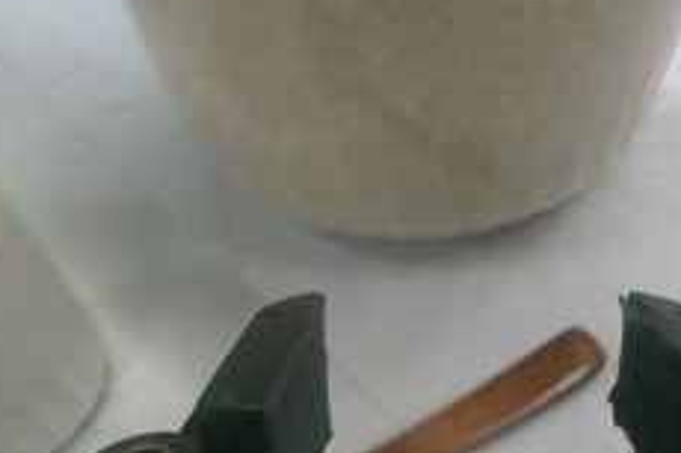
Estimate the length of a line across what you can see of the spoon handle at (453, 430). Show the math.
Physical span ≈ 1.3 cm
Edges: (440, 409), (466, 452)
Apparent span = √((466 - 440)² + (452 - 409)²) = 50 px
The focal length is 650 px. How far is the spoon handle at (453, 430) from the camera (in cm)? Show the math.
Depth = focal length × physical span / apparent span = 650 × 1.3 / 50 = 16.9 cm
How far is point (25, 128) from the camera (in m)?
0.267
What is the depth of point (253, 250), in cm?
22.1
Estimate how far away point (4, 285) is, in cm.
14.1
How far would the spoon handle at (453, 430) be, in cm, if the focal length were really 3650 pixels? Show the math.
Depth = focal length × physical span / apparent span = 3650 × 1.3 / 50 = 94.9 cm
